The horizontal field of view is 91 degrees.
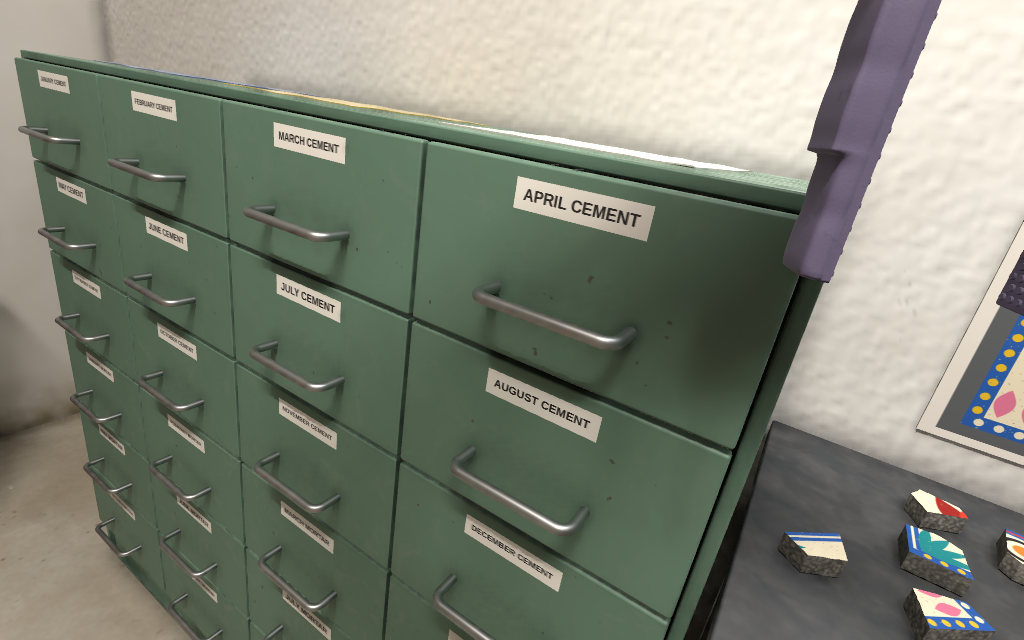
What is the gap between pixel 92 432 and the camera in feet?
3.541

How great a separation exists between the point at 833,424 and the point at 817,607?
0.338 metres

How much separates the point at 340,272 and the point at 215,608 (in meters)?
0.803

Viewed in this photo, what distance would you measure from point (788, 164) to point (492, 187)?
0.450 m

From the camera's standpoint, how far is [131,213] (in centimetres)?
74.8

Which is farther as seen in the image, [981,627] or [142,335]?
[142,335]

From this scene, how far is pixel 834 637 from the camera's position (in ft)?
1.296

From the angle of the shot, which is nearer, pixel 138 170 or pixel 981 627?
pixel 981 627

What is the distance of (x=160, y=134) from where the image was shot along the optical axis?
0.653 meters

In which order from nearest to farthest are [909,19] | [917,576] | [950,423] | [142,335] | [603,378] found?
[909,19] → [603,378] → [917,576] → [950,423] → [142,335]

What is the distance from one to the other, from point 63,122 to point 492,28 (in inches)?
27.40

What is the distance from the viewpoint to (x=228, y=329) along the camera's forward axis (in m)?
0.676

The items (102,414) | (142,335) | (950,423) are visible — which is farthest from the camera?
(102,414)

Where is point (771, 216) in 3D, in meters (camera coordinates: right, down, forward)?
(0.156, -0.062, 0.304)

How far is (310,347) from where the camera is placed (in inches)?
23.08

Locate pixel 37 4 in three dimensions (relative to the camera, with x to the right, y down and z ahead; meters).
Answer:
(-1.250, -0.831, 1.332)

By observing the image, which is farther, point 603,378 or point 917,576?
point 917,576

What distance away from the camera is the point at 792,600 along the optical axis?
42.3 cm

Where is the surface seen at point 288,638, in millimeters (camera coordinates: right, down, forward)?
(-353, 503, 800)

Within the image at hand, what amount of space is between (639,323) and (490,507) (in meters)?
0.246

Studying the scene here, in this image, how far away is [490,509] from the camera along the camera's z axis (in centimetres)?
49.0

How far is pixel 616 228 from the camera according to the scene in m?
0.357

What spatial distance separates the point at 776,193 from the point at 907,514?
469 millimetres
